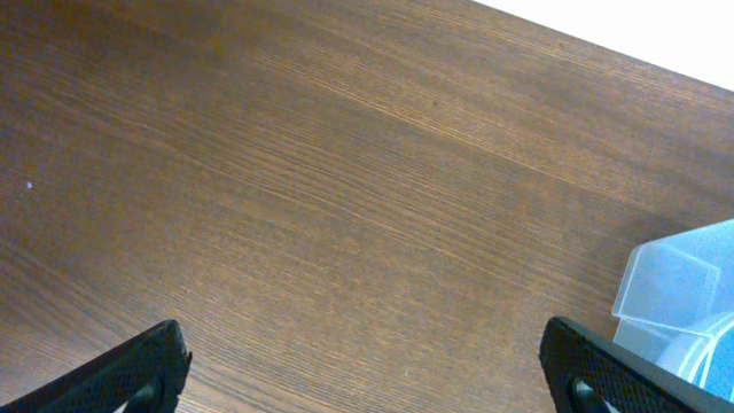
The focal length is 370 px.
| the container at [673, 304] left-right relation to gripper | Right. |
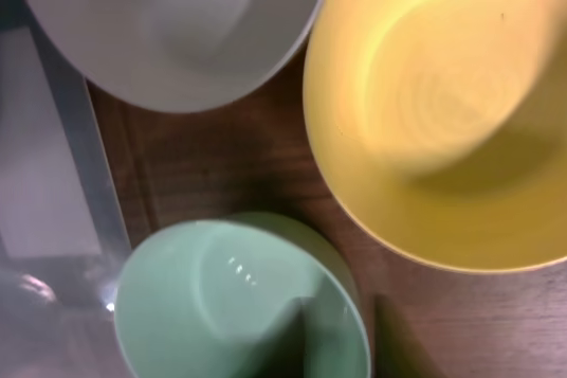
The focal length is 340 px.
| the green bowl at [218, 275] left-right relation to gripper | Left. |
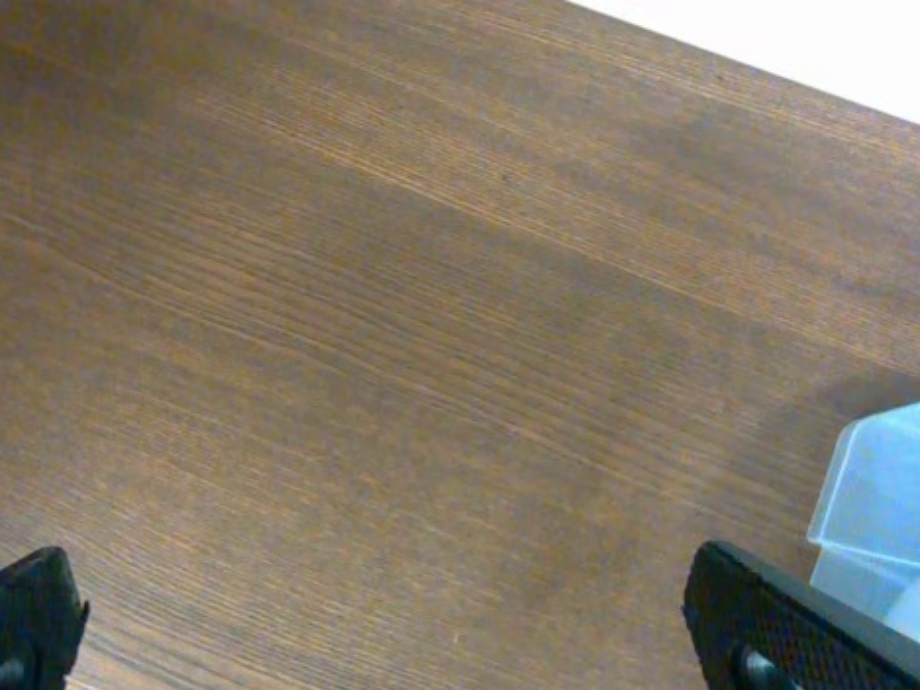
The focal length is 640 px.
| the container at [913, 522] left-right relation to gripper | Right. |
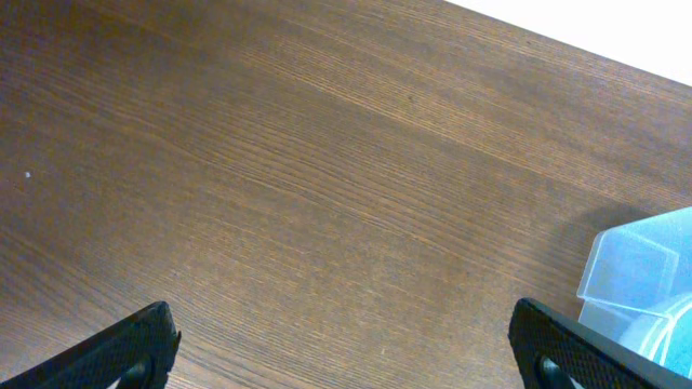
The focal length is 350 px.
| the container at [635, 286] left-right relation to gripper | Right. |
